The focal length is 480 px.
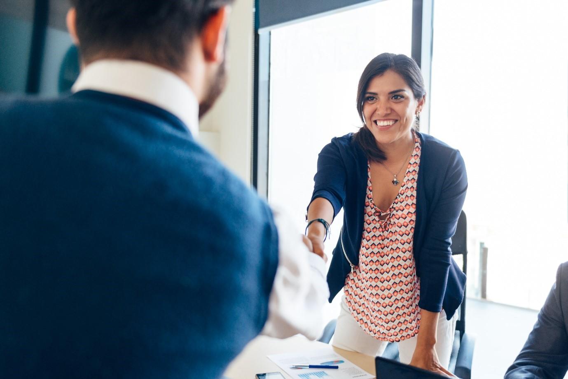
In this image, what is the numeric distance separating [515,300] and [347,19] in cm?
214

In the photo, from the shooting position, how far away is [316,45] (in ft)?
11.7

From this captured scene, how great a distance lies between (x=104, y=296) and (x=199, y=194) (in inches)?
5.2

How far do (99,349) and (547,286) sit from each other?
3004mm

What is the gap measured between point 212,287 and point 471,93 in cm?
273

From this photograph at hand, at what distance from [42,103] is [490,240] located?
2.88 meters

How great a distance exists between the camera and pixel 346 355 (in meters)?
1.50

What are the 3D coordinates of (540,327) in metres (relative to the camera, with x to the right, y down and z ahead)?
(0.79, 0.43, 1.48)

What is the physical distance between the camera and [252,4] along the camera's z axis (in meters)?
3.62

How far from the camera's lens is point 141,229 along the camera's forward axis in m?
0.46

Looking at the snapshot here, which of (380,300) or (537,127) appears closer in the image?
(380,300)

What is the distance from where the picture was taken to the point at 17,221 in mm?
463

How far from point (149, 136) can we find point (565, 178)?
2.65m

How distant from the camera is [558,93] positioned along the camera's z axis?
2559mm

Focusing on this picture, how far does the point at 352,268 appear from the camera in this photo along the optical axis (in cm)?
182

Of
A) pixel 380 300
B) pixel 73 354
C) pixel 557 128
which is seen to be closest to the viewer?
pixel 73 354

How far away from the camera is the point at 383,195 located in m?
1.75

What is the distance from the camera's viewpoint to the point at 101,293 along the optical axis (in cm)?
45

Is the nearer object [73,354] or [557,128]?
[73,354]

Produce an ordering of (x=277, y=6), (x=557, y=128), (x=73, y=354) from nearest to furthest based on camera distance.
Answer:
(x=73, y=354), (x=557, y=128), (x=277, y=6)

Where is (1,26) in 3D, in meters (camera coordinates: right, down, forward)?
(-1.59, -0.92, 2.71)

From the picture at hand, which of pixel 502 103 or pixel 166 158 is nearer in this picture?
pixel 166 158

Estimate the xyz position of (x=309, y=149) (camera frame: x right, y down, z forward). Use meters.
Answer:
(0.19, -0.30, 3.61)
